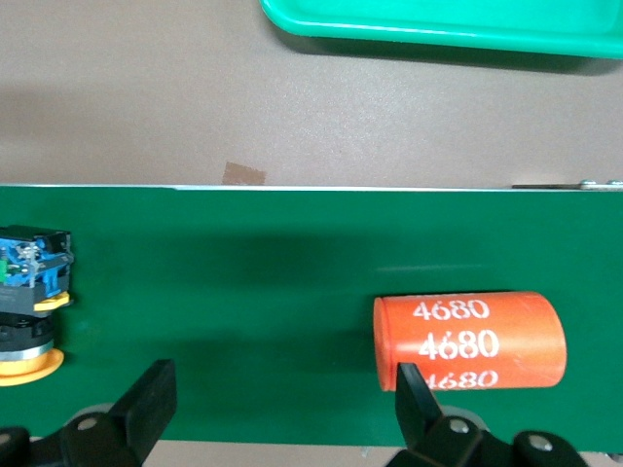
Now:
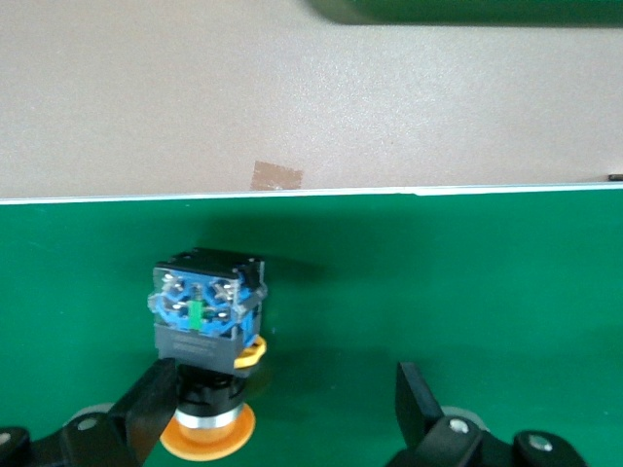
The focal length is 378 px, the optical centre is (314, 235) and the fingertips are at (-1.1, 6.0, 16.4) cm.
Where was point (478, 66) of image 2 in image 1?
[410, 93]
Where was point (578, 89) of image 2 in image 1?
[488, 116]
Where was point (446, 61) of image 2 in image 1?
[385, 88]
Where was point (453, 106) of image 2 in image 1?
[390, 124]
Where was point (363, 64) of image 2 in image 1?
[318, 86]
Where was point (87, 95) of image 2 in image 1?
[85, 100]
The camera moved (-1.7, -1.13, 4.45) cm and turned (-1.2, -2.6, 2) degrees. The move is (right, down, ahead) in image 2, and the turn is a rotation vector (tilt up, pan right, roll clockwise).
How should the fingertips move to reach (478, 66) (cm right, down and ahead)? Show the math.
Same point in image 1: (410, 93)
Lens distortion: small
Without the rotation = (410, 93) rotated by (1.2, 2.6, -2) degrees = (424, 78)
Parallax in x = 424 − 478 = -54 px
Pixels from centre = 424 − 314 = 110 px
Depth = (focal length × move right − pixels from centre × move ahead) ÷ parallax = (378 × (-1.7) − 110 × 4.45) ÷ (-54) = (-642.6 − 489.5) ÷ (-54) = -1132.1 ÷ (-54) = 21.0 cm
Right of the camera = (x − centre x) × depth ÷ focal length = (478 − 314) × 21.0 ÷ 378 = 9.1 cm
Down from the camera = (y − centre y) × depth ÷ focal length = (66 − 235) × 21.0 ÷ 378 = -9.4 cm
Offset = (right, down, depth) − fingertips = (9.1, -9.4, 21.0) − (-1.1, 6.0, 16.4) = (10.2, -15.4, 4.6) cm
Is that point where the fingertips would close? no
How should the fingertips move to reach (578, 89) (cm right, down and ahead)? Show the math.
Same point in image 1: (488, 116)
Lens distortion: small
Without the rotation = (488, 116) rotated by (1.2, 2.6, -2) degrees = (506, 98)
Parallax in x = 506 − 578 = -72 px
Pixels from centre = 506 − 314 = 192 px
Depth = (focal length × move right − pixels from centre × move ahead) ÷ parallax = (378 × (-1.7) − 192 × 4.45) ÷ (-72) = (-642.6 − 854.4) ÷ (-72) = -1497 ÷ (-72) = 20.8 cm
Right of the camera ≈ 14.8 cm
Down from the camera ≈ -8.1 cm
Offset = (right, down, depth) − fingertips = (14.8, -8.1, 20.8) − (-1.1, 6.0, 16.4) = (15.9, -14.1, 4.4) cm
Is that point where the fingertips would close? no
